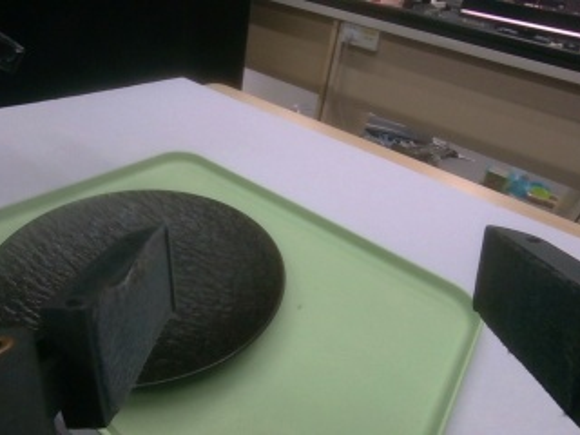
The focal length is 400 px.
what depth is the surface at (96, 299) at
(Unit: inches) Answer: 2.5 in.
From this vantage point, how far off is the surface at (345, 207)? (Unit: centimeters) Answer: 44.9 cm.
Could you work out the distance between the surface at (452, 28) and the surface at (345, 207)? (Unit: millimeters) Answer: 1224 mm.
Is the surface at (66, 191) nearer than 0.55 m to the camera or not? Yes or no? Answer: Yes.
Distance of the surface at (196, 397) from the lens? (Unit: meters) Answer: 0.238 m.
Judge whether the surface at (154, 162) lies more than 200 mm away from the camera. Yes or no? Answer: Yes.
